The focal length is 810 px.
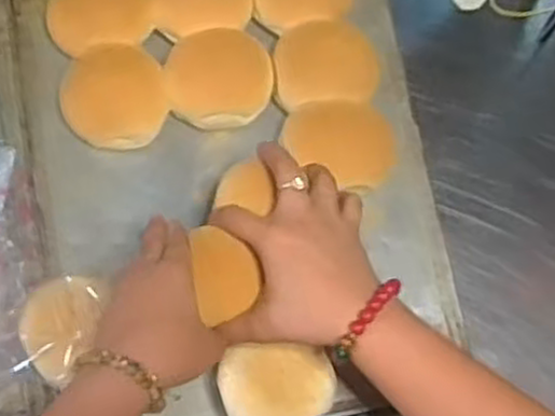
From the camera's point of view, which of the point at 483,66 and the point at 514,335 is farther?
the point at 483,66

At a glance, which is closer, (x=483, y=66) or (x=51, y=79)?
(x=51, y=79)

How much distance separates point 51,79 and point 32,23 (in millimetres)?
60

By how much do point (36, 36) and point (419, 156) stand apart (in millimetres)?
352

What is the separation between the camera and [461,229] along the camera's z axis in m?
0.755

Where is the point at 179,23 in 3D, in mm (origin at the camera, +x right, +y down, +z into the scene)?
(-87, -159, 727)

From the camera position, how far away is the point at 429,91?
816 mm

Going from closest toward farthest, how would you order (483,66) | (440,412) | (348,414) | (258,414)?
(440,412), (258,414), (348,414), (483,66)

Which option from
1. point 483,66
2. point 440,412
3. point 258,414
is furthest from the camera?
point 483,66

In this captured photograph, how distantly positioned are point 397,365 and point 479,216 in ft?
0.954

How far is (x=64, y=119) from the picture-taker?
0.693 meters

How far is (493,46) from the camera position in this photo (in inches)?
32.69

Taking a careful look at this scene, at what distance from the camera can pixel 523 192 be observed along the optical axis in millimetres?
776

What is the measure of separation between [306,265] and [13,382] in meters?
0.281

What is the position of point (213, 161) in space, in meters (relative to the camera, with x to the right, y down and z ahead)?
(-0.056, -0.040, 0.712)

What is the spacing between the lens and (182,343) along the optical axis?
0.494 metres

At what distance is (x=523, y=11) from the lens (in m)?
0.859

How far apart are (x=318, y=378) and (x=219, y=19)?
330mm

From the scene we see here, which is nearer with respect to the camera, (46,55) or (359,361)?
(359,361)

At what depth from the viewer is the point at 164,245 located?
1.831 ft

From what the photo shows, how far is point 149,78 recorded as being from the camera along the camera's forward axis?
27.68 inches

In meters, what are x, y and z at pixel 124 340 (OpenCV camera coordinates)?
(-0.093, 0.080, 0.480)

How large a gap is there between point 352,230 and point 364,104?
0.168 metres
